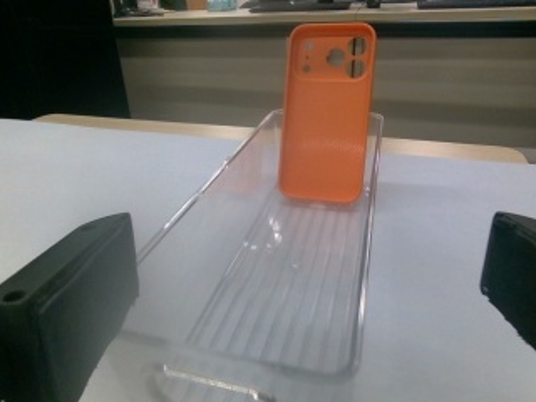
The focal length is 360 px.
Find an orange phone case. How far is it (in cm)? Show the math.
Pixel: (332, 47)
Edge pixels: (319, 200), (333, 23)
Size in the image = √((333 - 319)² + (200 - 23)²) = 178 px
True size ≈ 15.3 cm
Depth = focal length · true size / size in the image = 360 · 15.3 / 178 = 30.9 cm
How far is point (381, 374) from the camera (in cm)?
18.8
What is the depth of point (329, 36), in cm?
31.5
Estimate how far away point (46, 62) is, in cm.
120.4
